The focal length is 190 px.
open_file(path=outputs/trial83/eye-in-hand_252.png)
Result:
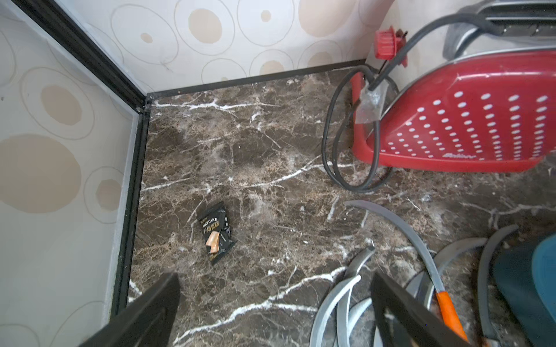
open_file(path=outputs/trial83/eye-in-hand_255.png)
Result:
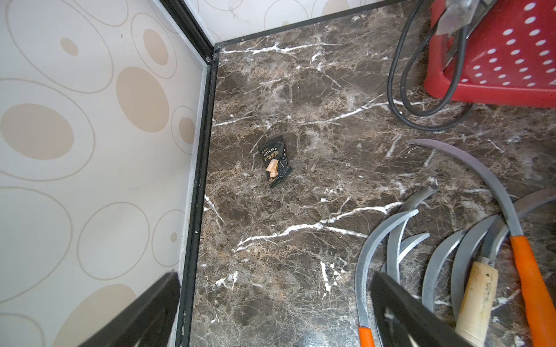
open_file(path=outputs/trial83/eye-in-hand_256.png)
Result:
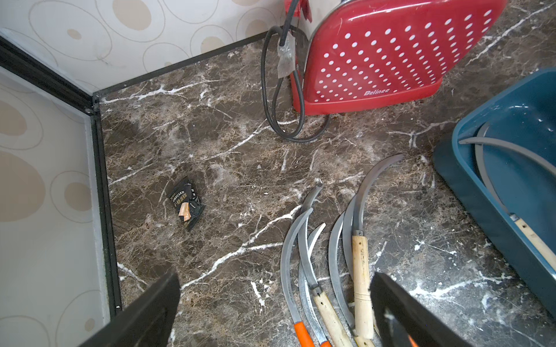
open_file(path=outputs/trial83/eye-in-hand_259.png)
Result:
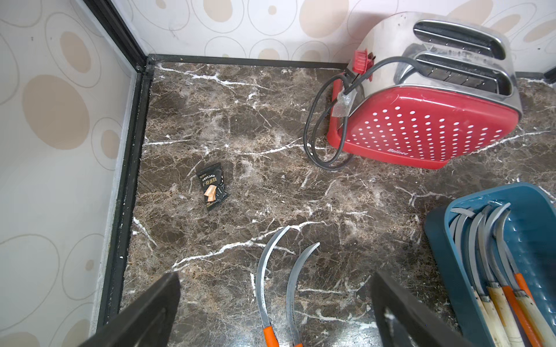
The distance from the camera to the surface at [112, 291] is 36.6 cm.
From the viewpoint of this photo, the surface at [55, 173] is 30.1 cm away.
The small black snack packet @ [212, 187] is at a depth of 37.9 cm.
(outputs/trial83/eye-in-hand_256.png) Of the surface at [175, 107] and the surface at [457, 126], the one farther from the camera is the surface at [175, 107].
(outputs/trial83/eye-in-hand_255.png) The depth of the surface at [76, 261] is 24.6 cm.
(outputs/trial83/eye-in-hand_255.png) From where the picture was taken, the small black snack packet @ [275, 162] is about 33.9 cm away.
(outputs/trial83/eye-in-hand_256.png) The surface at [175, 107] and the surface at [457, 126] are 50.9 cm apart.
